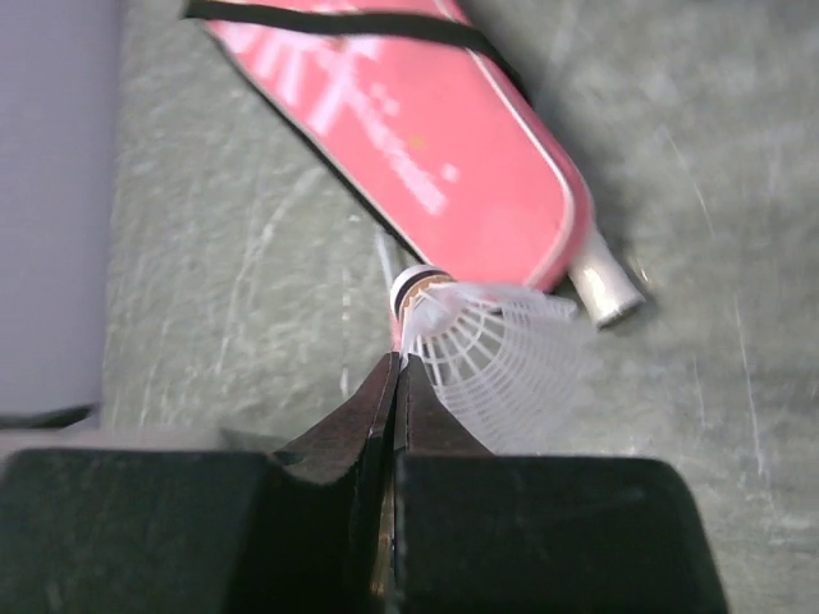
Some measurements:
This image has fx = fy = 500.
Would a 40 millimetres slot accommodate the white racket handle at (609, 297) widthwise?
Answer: Yes.
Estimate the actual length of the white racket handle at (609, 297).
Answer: around 42 millimetres
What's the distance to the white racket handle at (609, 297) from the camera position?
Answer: 271 millimetres.
